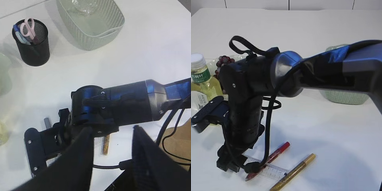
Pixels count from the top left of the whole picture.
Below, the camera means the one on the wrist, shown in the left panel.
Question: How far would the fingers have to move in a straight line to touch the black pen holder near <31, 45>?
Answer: Roughly 43 cm.

